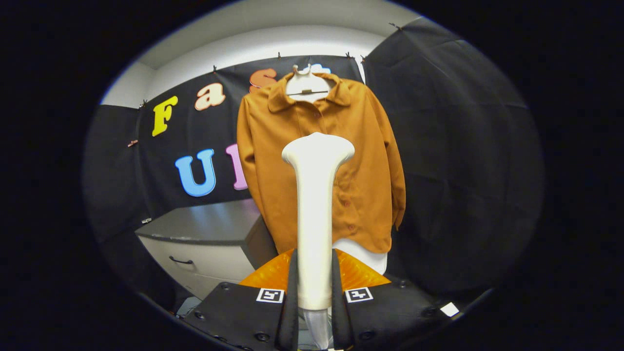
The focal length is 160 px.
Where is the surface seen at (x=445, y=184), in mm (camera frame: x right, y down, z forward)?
(589, 13, 549)

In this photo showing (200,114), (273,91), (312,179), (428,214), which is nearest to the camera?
(312,179)

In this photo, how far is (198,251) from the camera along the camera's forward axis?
282 millimetres

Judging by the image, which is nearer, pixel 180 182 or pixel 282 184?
pixel 282 184

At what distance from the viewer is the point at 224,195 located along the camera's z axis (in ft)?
2.96

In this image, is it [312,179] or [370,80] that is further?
[370,80]

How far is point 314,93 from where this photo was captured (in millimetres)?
393

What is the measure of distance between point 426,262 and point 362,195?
0.71 metres

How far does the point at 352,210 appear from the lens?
0.44m

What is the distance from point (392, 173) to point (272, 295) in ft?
1.58

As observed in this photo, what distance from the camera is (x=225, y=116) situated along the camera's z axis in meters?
0.82

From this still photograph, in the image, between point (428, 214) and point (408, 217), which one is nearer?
point (428, 214)

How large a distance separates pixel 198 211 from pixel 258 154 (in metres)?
0.40

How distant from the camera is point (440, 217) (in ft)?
1.89

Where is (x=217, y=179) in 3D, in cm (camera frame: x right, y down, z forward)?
(-62.2, -1.7, 87.7)

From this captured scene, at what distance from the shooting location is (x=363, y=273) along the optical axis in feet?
0.29

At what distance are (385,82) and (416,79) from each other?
28.1cm

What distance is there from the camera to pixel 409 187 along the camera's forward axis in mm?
777

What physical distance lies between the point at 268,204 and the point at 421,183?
73.2 centimetres

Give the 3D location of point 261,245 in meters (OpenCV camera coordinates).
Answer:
(-0.134, 0.183, 0.353)

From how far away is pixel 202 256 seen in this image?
0.28 metres

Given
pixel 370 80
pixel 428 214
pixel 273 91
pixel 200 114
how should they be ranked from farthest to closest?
1. pixel 370 80
2. pixel 200 114
3. pixel 428 214
4. pixel 273 91

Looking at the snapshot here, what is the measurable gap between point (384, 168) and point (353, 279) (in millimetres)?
401
